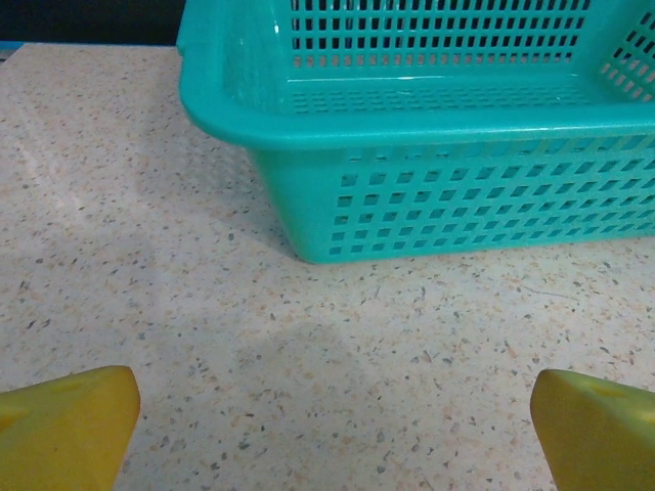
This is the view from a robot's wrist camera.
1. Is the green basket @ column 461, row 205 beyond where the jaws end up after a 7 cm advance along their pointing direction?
Yes.
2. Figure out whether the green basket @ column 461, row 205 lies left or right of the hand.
Right for the green basket @ column 461, row 205.
